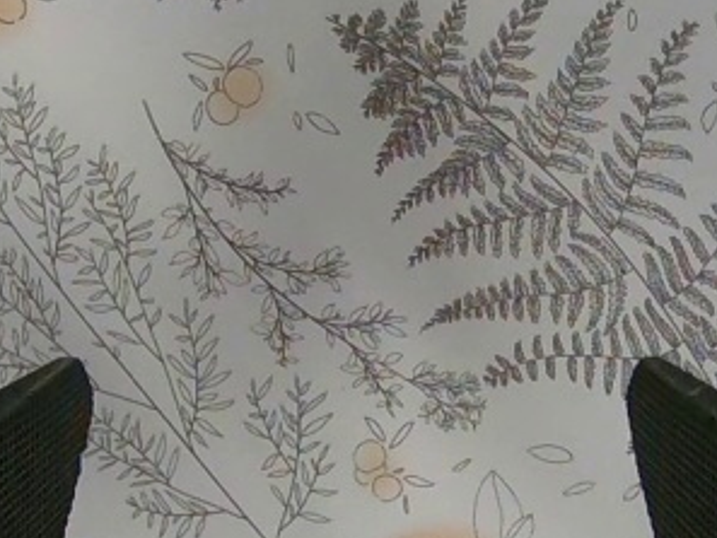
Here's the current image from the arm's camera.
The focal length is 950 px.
Query: How far back from the lens is point column 665, row 63?
Result: 235 millimeters.
Query: Give the 3D distance separating point column 505, row 295 and point column 155, row 476.
Result: 108 millimeters.
Query: What's the camera's distance to point column 394, row 418?
Result: 258 millimeters.
